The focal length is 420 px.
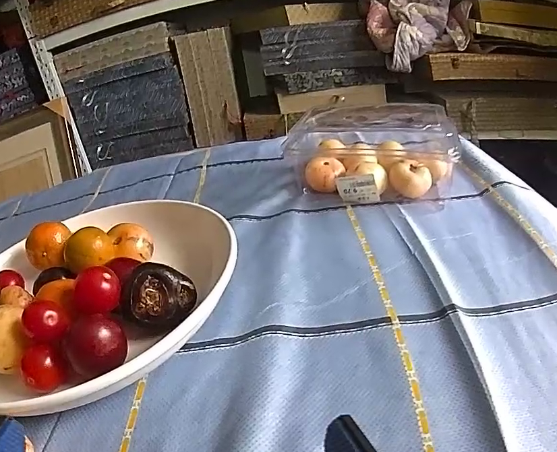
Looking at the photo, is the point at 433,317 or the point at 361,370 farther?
the point at 433,317

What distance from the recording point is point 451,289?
27.1 cm

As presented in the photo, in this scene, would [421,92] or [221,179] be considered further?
[421,92]

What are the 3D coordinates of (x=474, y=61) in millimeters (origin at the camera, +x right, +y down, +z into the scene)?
(616, -515, 1094)

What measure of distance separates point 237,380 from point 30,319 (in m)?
0.127

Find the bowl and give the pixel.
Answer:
[214,271]

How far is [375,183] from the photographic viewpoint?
1.270ft

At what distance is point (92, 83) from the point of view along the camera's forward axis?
4.065 feet

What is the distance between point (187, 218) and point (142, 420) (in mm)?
192

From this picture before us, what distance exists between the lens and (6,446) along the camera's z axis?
0.077m

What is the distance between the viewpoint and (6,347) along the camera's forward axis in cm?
20.6

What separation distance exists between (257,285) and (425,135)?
21.8 cm

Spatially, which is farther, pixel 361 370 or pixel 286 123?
pixel 286 123

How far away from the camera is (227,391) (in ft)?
0.699

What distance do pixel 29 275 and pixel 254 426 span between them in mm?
276

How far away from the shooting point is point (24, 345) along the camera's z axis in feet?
0.698

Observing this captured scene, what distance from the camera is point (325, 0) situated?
126.4 centimetres

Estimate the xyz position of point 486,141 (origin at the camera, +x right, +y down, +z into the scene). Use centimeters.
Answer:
(70.3, -30.5, 124.4)
